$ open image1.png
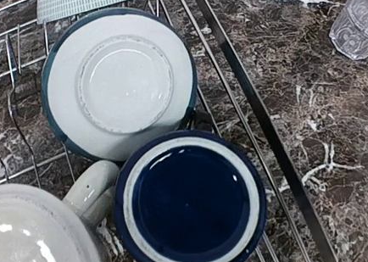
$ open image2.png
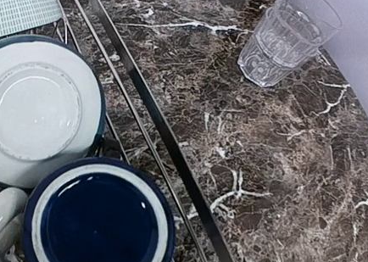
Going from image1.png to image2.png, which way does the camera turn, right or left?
Right

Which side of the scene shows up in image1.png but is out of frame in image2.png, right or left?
Left

